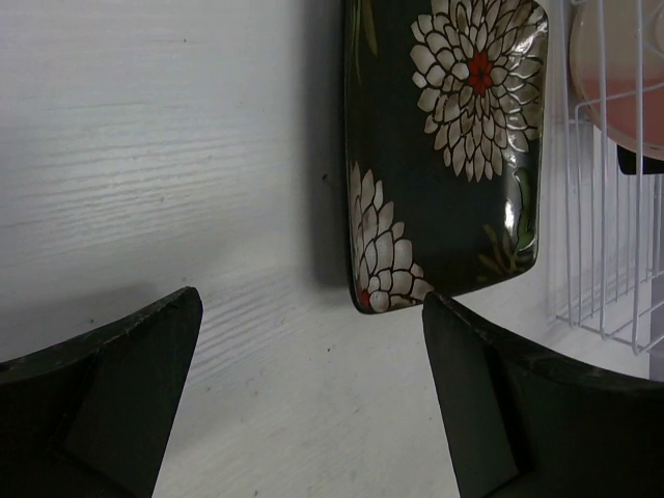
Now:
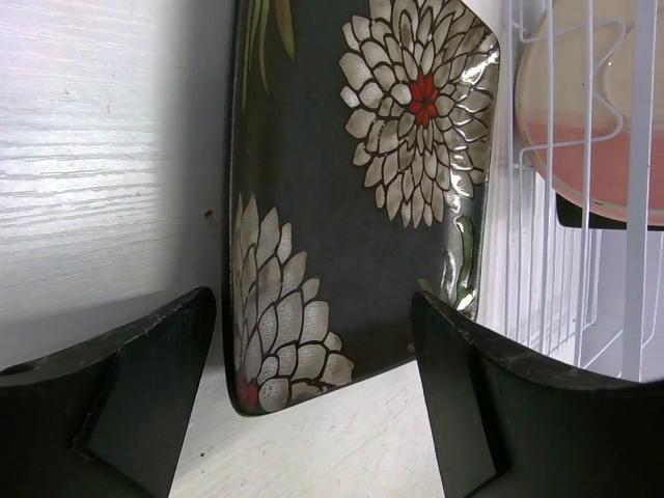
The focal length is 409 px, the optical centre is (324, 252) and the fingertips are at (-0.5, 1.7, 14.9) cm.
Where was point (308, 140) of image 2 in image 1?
[390, 117]
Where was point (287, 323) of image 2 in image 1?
[383, 255]
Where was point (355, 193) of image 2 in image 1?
[427, 155]
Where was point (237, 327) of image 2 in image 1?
[354, 250]
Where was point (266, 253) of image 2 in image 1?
[366, 202]
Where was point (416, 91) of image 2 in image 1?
[473, 67]
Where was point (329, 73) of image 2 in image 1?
[402, 63]
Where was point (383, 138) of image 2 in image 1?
[447, 109]
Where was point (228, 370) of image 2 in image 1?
[350, 280]
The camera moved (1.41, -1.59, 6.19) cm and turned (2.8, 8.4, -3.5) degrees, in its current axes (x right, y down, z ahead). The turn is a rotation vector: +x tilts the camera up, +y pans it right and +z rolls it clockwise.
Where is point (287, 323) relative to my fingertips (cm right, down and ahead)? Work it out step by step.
Match in image 1: (383, 255)
Lens distortion: small
Without the rotation = (383, 255) rotated by (-2.8, -8.4, 3.5) degrees = (322, 277)
Shift in y = 277 - 323 = -46 px
Pixels from centre = 277 - 252 = 25 px
Depth = (focal length * move down - pixels from centre * move ahead) / shift = (409 * (-1.59) - 25 * 6.19) / (-46) = (-650.31 - 154.75) / (-46) = -805.06 / (-46) = 17.5 cm
Right of the camera = (x - centre x) * depth / focal length = (287 - 324) * 17.5 / 409 = -1.6 cm
Down from the camera = (y - centre y) * depth / focal length = (323 - 252) * 17.5 / 409 = 3.0 cm
Offset = (right, down, depth) - fingertips = (-1.6, 3.0, 17.5) - (-0.5, 1.7, 14.9) = (-1.1, 1.3, 2.6) cm
Between the fingers? no
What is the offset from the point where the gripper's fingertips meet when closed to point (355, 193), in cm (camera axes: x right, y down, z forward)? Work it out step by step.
Match in image 1: (427, 155)
Lens distortion: small, but there's too little parallax to triangulate reliably
Depth: about 19.6 cm
Right of the camera = (x - centre x) * depth / focal length = (355 - 324) * 19.6 / 409 = 1.5 cm
Down from the camera = (y - centre y) * depth / focal length = (193 - 252) * 19.6 / 409 = -2.8 cm
Offset = (right, down, depth) - fingertips = (1.5, -2.8, 19.6) - (-0.5, 1.7, 14.9) = (2.0, -4.5, 4.7) cm
Between the fingers? no
